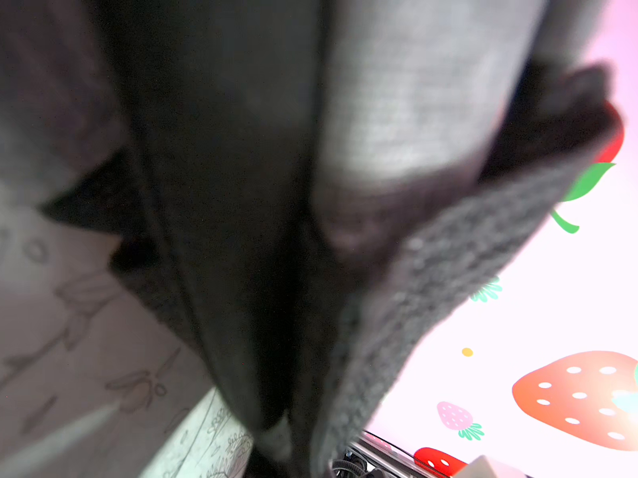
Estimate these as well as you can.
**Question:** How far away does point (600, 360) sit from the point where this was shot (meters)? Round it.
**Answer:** I'd say 0.44 meters.

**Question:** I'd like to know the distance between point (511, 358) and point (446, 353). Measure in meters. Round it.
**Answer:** Around 0.10 meters, point to point.

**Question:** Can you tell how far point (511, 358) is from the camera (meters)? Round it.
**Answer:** That's 0.49 meters.

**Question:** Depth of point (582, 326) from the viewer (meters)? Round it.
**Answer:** 0.44 meters, roughly.

